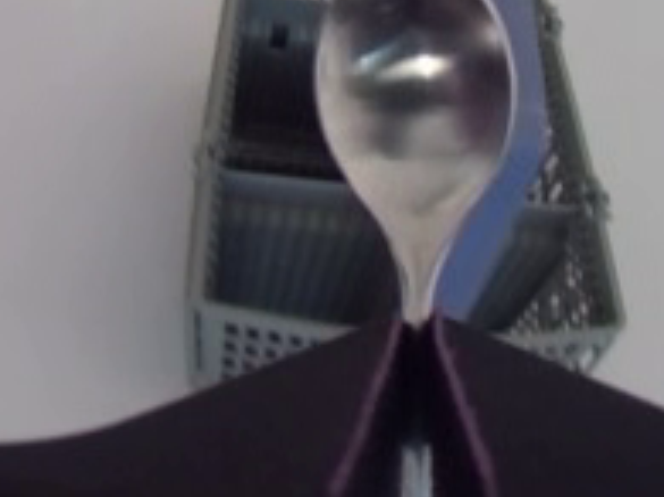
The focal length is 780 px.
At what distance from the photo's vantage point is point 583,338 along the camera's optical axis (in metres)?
0.27

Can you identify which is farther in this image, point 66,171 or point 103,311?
point 66,171

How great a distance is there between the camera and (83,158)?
400 mm

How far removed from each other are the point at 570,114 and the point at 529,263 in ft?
0.22

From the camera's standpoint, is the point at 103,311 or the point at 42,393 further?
the point at 103,311

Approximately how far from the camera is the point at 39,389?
0.33m

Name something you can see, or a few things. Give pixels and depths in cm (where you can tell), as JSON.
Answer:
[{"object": "spoon", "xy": [413, 86]}, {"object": "table", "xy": [15, 1], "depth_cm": 44.8}, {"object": "basket", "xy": [260, 239], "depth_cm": 30.2}]

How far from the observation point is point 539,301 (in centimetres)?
31.7

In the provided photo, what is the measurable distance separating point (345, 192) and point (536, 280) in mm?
93

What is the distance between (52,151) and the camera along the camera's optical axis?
39.8 cm

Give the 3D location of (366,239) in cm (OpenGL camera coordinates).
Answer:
(1.3, 0.3, -30.1)

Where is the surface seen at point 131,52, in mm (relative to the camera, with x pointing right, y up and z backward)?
(-122, 113, -443)

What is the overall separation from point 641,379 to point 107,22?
0.38 metres

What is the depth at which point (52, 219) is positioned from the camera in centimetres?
37.7

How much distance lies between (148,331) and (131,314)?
1.2 cm

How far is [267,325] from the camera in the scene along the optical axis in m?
0.25

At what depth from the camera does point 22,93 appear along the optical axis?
0.41m

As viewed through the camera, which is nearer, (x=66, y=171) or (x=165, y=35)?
(x=66, y=171)
